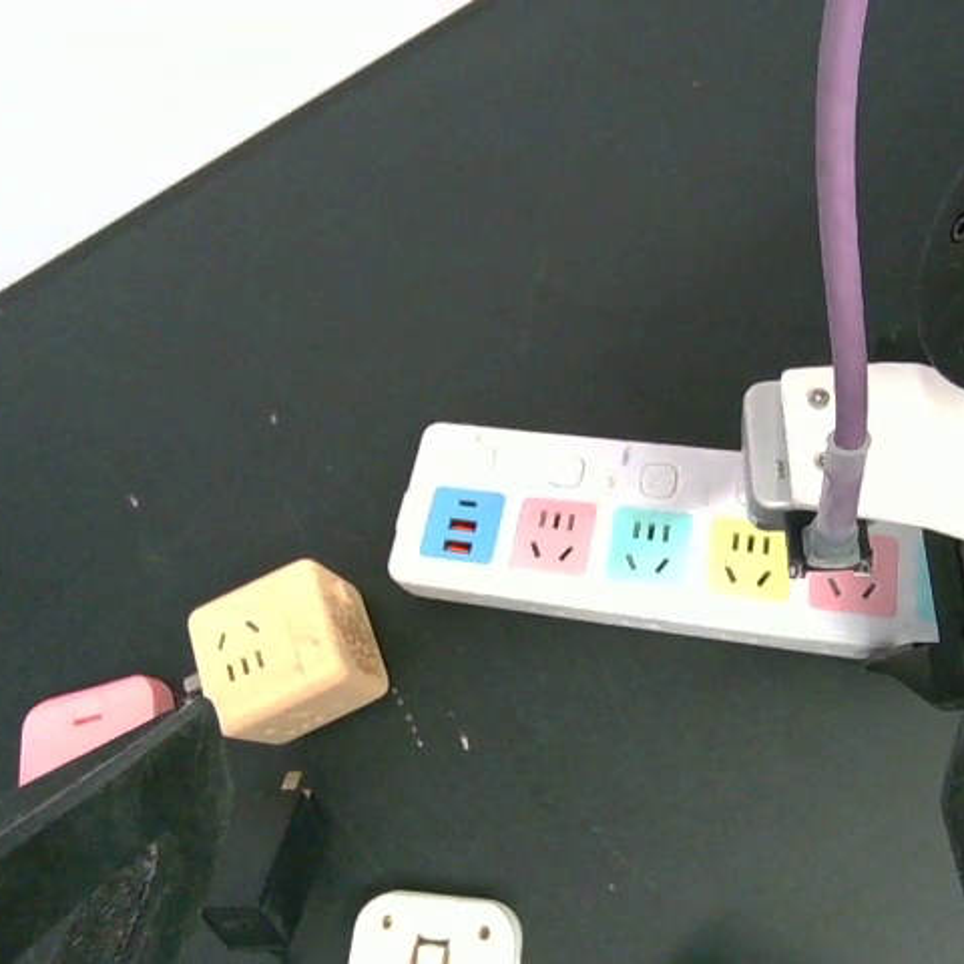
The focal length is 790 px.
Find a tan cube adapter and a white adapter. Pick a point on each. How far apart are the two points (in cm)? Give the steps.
Tan cube adapter: pixel (282, 647), depth ≈ 31.3 cm
White adapter: pixel (434, 930), depth ≈ 30.3 cm
Gap across the image ≈ 12.5 cm
Depth gap = 31.3 - 30.3 = 1.0 cm
Total distance = √(gap across the image² + depth gap²) = √(12.5² + 1.0²) = 12.5 cm
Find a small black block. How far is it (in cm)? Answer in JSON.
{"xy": [270, 870], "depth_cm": 29.3}
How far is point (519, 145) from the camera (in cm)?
47.4
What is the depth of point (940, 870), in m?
0.30
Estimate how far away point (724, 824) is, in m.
0.32
